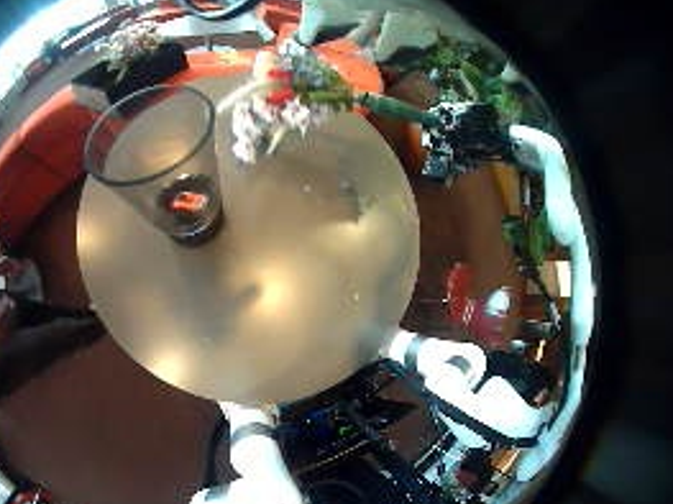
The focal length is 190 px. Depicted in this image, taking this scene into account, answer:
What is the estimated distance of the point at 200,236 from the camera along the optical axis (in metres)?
0.249

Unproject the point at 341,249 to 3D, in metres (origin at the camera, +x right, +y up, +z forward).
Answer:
(0.012, 0.006, 0.464)

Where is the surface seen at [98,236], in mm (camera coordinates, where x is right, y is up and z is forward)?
(-445, 64, 183)

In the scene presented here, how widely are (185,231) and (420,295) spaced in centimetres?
192.6

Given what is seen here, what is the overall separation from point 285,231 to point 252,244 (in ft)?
0.252

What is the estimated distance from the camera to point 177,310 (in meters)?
0.255

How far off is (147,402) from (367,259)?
1.464 metres

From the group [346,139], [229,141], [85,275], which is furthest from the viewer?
[346,139]

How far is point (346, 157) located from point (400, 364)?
0.522 m

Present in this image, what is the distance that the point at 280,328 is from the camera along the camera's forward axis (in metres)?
0.357

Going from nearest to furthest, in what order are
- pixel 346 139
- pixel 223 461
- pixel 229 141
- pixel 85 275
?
pixel 85 275 < pixel 229 141 < pixel 346 139 < pixel 223 461

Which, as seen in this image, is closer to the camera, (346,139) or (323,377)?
(323,377)

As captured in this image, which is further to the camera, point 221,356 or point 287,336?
point 287,336

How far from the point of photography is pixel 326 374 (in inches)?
15.69

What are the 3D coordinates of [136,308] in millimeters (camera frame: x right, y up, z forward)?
(-357, -92, 210)

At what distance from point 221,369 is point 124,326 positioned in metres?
0.221

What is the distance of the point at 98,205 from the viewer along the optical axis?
7.44 inches

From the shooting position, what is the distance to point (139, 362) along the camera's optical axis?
0.188 metres

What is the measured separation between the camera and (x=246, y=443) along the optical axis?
199mm

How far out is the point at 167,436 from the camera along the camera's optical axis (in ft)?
1.702

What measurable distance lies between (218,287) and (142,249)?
6.92 inches

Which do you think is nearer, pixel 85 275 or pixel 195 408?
pixel 85 275

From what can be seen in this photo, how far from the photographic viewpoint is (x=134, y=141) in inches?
3.58
